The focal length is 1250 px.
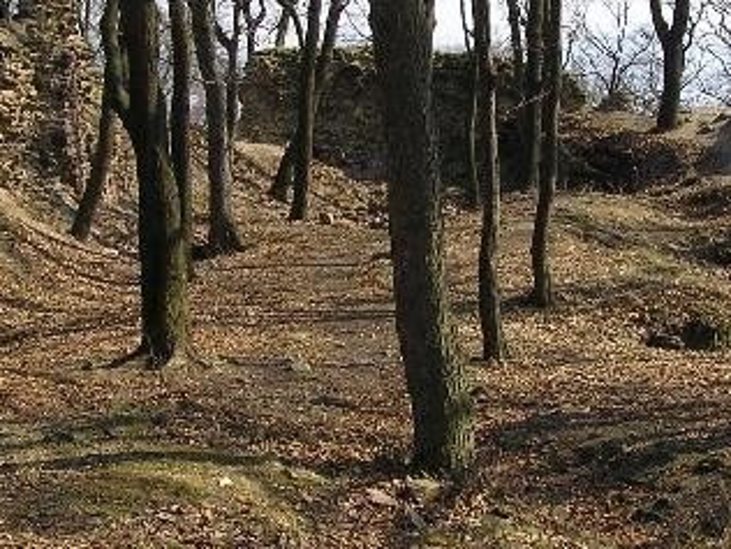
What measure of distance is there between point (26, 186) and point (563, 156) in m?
12.3

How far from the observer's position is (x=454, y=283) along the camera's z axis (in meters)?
15.7

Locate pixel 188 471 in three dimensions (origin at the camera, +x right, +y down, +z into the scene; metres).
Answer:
(-1.12, 1.25, 7.96)

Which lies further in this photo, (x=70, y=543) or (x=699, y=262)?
(x=699, y=262)

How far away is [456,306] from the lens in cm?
1470

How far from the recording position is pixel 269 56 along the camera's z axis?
1237 inches

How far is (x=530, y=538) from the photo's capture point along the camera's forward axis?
743 centimetres

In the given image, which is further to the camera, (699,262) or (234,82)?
(234,82)

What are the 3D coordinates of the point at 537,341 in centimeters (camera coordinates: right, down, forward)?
(183, 71, 1315)

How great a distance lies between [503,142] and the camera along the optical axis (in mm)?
28824

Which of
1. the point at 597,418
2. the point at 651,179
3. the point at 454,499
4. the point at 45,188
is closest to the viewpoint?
the point at 454,499

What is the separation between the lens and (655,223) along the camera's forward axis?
20234 millimetres

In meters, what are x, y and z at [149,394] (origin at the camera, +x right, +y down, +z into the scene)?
(-1.73, 0.97, 10.15)

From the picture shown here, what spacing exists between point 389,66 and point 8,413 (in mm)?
4137

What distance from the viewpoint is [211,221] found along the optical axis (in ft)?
61.6

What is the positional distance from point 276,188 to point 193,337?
12222mm

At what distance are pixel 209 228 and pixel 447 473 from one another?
1206cm

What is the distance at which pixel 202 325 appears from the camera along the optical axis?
13.9m

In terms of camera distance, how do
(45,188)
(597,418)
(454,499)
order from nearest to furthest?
1. (454,499)
2. (597,418)
3. (45,188)

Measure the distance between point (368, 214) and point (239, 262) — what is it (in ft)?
22.9

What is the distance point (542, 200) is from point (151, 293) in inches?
188

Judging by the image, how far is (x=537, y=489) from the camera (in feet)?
27.3

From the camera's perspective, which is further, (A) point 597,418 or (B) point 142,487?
(A) point 597,418
